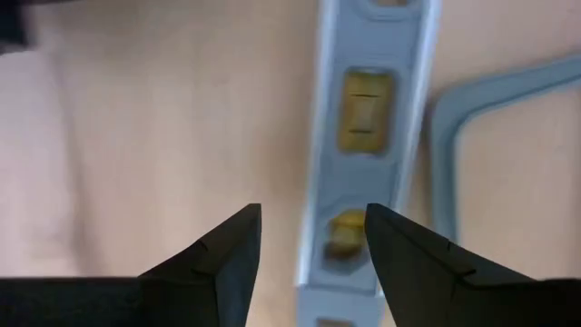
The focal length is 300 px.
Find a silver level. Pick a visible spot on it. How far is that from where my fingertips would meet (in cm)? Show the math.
Where the fingertips would meet: pixel (320, 217), depth: about 11.0 cm
Silver level: pixel (363, 136), depth: about 11.6 cm
Ahead = object depth - fingertip depth = 11.6 - 11.0 = 0.6 cm
Right of the fingertips: about 1.8 cm
Down from the fingertips: about -3.1 cm
Distance = sqrt(ahead^2 + right^2 + down^2) = sqrt(0.6^2 + 1.8^2 + (-3.1)^2) = 3.6 cm
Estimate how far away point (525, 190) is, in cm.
12.3
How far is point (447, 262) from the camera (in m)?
0.063
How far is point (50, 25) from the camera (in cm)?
13.2
